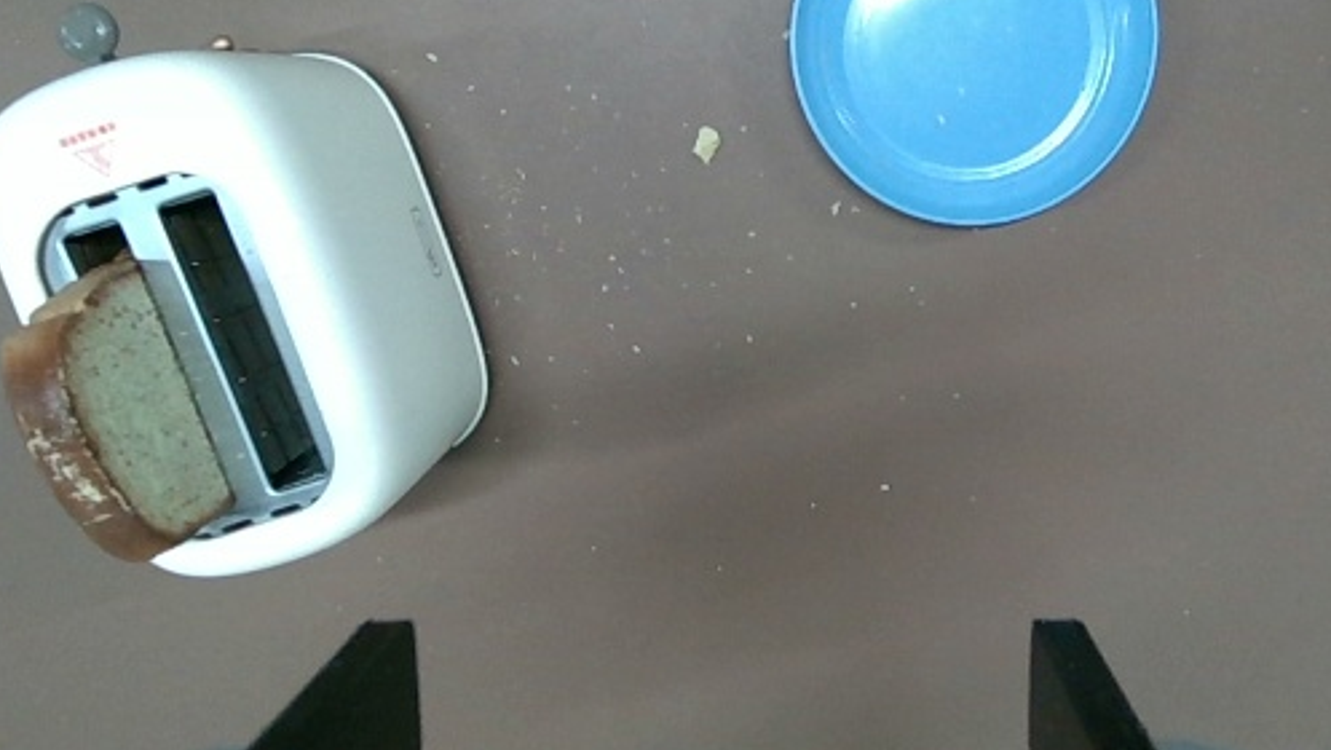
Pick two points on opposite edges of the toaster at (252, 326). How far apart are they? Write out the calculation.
Physical size ~ 21.5 cm
Edge pixels: (143, 53), (337, 538)
Size in pixels = sqrt((337 - 143)**2 + (538 - 53)**2) = 522 px
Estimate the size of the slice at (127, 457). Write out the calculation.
Physical size ~ 10.3 cm
Edge pixels: (57, 295), (166, 548)
Size in pixels = sqrt((166 - 57)**2 + (548 - 295)**2) = 275 px
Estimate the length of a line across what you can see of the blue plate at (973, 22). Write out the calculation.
Physical size ~ 19.8 cm
Edge pixels: (791, 36), (1155, 36)
Size in pixels = 1155 - 791 = 364 px
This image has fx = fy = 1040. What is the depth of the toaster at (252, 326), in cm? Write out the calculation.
Distance from the camera = focal length * physical size / size in pixels = 1040 * 21.5 / 522 = 42.8 cm
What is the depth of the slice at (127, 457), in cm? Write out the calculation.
Distance from the camera = focal length * physical size / size in pixels = 1040 * 10.3 / 275 = 39.0 cm
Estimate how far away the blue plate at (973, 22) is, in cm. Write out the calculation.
Distance from the camera = focal length * physical size / size in pixels = 1040 * 19.8 / 364 = 56.6 cm
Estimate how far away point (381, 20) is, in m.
0.57
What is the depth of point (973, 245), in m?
0.59
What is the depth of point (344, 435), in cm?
43.4
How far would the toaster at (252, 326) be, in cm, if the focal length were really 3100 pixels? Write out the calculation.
Distance from the camera = focal length * physical size / size in pixels = 3100 * 21.5 / 522 = 127.7 cm
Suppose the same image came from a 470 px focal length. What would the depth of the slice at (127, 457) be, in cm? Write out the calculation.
Distance from the camera = focal length * physical size / size in pixels = 470 * 10.3 / 275 = 17.6 cm
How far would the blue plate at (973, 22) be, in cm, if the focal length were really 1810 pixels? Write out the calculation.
Distance from the camera = focal length * physical size / size in pixels = 1810 * 19.8 / 364 = 98.5 cm
